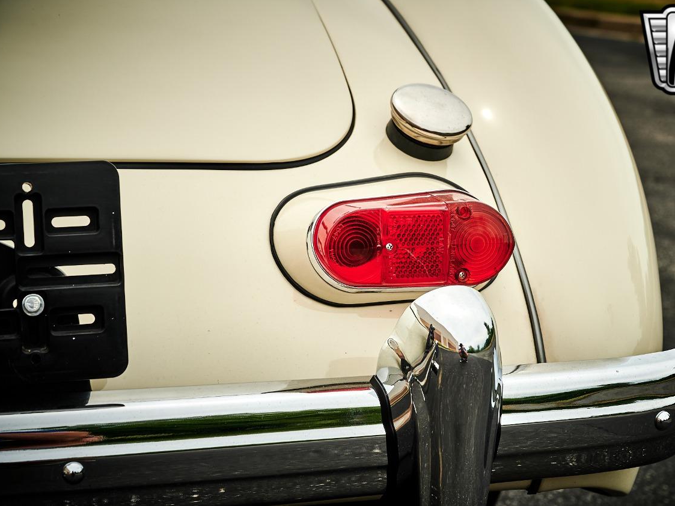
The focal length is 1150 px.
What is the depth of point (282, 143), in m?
0.890
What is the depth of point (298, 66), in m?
0.934
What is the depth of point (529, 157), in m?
0.969
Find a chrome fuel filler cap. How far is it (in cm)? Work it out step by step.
Location: (427, 121)
Edge pixels: (391, 113), (468, 129)
Apparent span = √((468 - 391)² + (129 - 113)²) = 79 px
Actual span ≈ 6.2 cm
Distance from the camera = focal length × actual span / apparent span = 1150 × 6.2 / 79 = 90.3 cm
